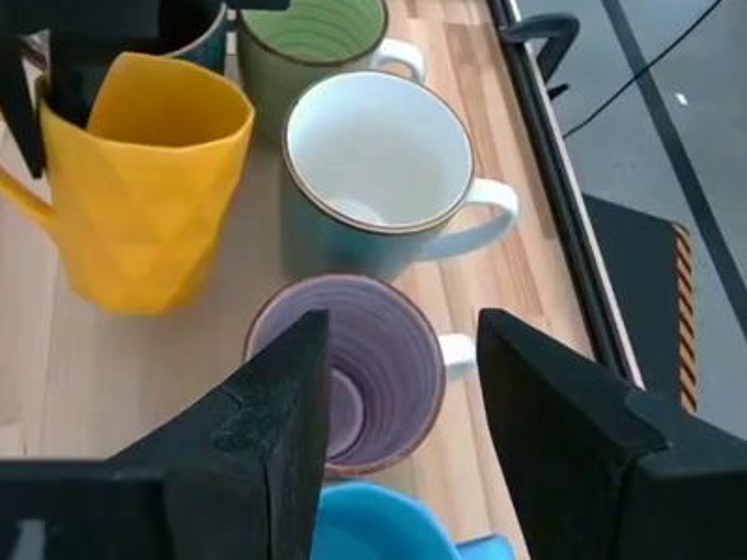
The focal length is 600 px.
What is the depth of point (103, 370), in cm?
46.8
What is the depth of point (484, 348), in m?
0.101
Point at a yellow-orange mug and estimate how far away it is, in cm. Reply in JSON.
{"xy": [144, 178], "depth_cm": 23.3}
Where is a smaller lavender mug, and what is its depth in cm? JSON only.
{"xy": [344, 353], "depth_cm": 28.8}
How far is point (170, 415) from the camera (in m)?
0.462
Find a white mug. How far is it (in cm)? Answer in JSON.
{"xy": [378, 159], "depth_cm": 28.8}
